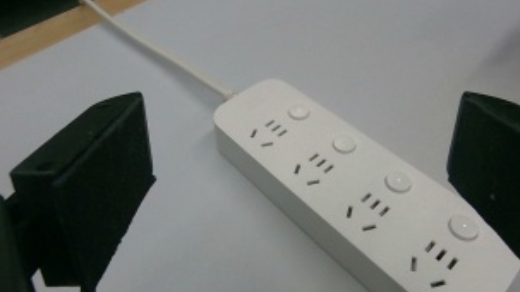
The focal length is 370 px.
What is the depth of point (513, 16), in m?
0.400
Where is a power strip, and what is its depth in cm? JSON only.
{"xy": [397, 227], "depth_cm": 20.5}
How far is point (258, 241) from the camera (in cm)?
23.6
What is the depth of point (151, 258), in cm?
23.0
